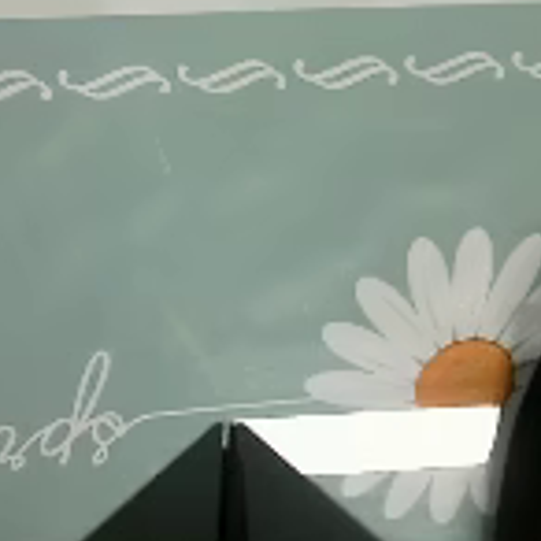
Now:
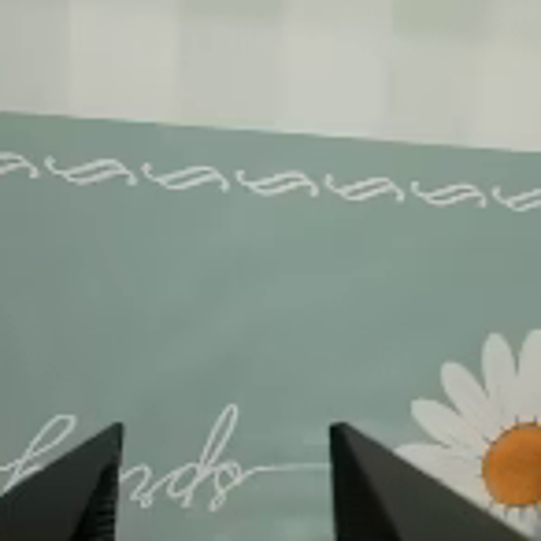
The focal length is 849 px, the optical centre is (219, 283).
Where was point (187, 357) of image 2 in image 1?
[35, 304]
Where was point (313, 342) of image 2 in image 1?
[190, 272]
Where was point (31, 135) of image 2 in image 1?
out of view
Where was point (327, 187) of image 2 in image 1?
[182, 79]
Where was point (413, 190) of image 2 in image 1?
[296, 73]
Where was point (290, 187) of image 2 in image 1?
[133, 85]
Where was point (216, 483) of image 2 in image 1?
[96, 437]
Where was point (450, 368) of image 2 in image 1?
[367, 284]
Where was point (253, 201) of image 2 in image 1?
[87, 109]
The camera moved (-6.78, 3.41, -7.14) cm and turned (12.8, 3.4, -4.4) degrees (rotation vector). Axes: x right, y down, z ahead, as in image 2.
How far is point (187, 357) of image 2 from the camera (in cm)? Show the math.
Same point in image 1: (35, 304)
Lens distortion: small
With the camera's turn undone = (35, 304) rotated by (-12.8, -3.4, 4.4) degrees = (-34, 483)
Parallax in x = -34 - 187 = -221 px
Pixels from centre = -34 - 219 = -253 px
Depth = (focal length * move right - pixels from centre * move ahead) / parallax = (849 * (-6.78) - (-253) * (-7.14)) / (-221) = (-5756.22 - 1806.42) / (-221) = -7562.64 / (-221) = 34.2 cm
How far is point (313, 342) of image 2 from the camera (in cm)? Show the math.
Same point in image 1: (190, 272)
Lens distortion: small
With the camera's turn undone = (190, 272) rotated by (-12.8, -3.4, 4.4) degrees = (132, 460)
Parallax in x = 132 - 313 = -181 px
Pixels from centre = 132 - 219 = -87 px
Depth = (focal length * move right - pixels from centre * move ahead) / parallax = (849 * (-6.78) - (-87) * (-7.14)) / (-181) = (-5756.22 - 621.18) / (-181) = -6377.4 / (-181) = 35.2 cm
